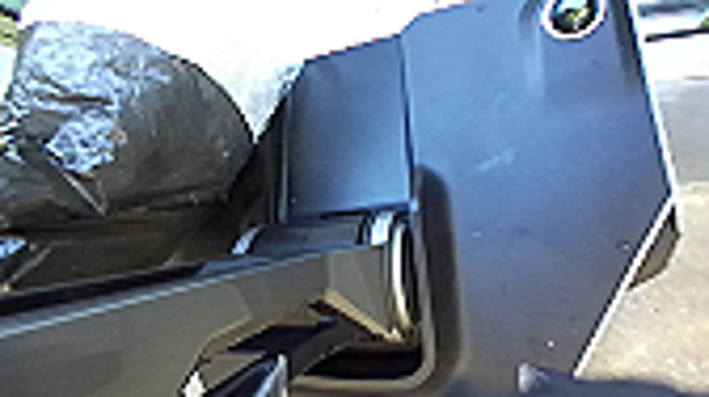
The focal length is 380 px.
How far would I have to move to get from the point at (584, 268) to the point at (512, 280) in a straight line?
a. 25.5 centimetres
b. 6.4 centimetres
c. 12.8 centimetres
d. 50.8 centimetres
b
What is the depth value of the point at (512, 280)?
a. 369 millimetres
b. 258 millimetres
a
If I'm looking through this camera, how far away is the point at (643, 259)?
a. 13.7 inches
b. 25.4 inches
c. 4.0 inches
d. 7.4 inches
a
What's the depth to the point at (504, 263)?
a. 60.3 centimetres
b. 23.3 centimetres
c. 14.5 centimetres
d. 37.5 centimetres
d
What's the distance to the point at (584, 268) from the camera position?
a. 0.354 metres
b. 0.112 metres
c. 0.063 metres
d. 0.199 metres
a
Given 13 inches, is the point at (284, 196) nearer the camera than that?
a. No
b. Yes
a
